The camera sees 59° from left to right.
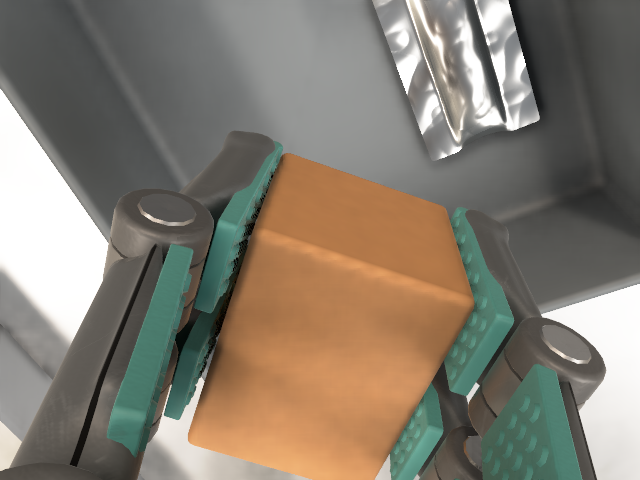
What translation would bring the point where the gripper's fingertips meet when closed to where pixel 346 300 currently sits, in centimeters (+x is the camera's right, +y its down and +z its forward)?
(0.2, -0.1, -2.7)

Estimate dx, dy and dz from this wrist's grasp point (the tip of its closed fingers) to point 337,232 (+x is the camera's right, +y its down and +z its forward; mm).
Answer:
(0, -14, -22)

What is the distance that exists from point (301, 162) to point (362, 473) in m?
0.075

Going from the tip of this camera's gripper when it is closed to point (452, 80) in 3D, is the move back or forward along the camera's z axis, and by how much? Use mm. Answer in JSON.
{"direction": "forward", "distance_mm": 80}

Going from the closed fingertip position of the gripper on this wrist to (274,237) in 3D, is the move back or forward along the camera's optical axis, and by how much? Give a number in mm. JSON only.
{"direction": "back", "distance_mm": 31}

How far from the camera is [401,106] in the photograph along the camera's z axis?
23.0 centimetres

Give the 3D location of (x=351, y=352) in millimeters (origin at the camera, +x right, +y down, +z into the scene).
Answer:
(6, 23, 115)

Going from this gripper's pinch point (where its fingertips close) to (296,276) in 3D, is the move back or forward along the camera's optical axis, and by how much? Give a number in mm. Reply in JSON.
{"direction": "back", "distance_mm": 28}

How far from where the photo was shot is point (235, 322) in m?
0.113

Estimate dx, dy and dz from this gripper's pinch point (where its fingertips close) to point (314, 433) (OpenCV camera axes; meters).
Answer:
(-0.004, 0.030, -0.009)

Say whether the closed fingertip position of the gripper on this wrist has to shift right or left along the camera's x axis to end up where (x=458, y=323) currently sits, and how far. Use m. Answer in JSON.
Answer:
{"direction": "right", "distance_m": 0.024}

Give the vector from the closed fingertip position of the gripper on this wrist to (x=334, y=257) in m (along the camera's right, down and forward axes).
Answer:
(0.000, -0.010, -0.030)

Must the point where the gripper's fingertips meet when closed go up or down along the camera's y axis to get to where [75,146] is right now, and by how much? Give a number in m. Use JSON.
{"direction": "up", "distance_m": 0.043}

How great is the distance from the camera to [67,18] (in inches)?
8.25

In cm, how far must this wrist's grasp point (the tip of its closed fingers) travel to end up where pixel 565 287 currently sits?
10.4

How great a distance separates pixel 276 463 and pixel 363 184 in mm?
69

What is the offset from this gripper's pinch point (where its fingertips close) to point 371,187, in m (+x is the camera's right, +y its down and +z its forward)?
(0.010, -0.026, 0.004)

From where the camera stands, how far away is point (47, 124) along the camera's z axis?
0.176 m

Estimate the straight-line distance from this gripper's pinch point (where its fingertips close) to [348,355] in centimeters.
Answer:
2.3

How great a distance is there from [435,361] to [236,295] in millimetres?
42
